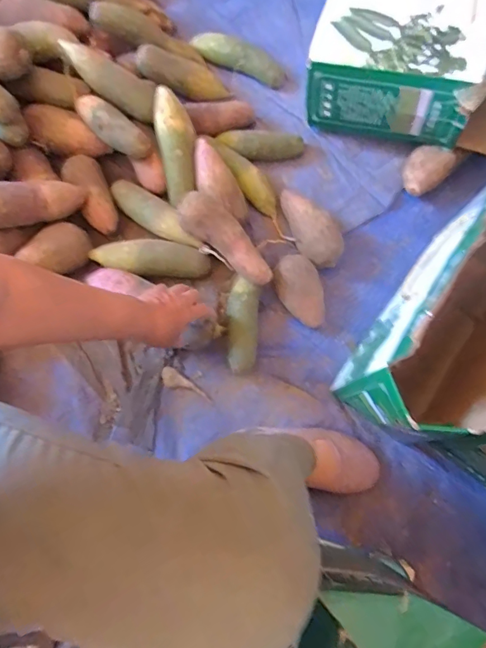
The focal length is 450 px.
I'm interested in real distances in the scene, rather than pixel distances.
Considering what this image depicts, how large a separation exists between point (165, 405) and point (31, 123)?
52.6 centimetres

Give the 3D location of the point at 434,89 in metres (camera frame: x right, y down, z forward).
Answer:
(0.287, -0.351, 0.666)

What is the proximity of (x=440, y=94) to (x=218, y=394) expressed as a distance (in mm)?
571

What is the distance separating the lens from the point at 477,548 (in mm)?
666

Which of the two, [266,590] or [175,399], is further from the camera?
[175,399]

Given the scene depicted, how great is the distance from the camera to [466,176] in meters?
0.798

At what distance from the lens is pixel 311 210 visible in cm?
74.9

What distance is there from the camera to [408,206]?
0.795 meters

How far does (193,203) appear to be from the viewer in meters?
0.682

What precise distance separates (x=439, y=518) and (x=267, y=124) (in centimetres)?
74.8

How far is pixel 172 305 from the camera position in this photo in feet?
1.883

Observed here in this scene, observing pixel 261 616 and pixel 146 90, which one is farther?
pixel 146 90

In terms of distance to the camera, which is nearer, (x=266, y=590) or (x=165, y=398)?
(x=266, y=590)

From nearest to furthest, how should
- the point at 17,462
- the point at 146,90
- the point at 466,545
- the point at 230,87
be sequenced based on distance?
the point at 17,462 → the point at 466,545 → the point at 146,90 → the point at 230,87

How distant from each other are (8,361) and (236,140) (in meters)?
0.529

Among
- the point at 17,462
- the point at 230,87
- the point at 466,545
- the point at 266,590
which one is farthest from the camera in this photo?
the point at 230,87

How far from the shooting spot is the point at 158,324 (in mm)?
526

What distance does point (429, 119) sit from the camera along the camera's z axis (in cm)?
71.3

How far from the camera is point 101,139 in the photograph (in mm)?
761

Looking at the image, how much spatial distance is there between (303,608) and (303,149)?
73.8 cm

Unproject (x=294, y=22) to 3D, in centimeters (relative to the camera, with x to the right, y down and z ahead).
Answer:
(10.7, -62.3, 92.2)

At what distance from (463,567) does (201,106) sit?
853mm

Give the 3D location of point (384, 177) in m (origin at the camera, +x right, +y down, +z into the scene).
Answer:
(0.257, -0.267, 0.811)
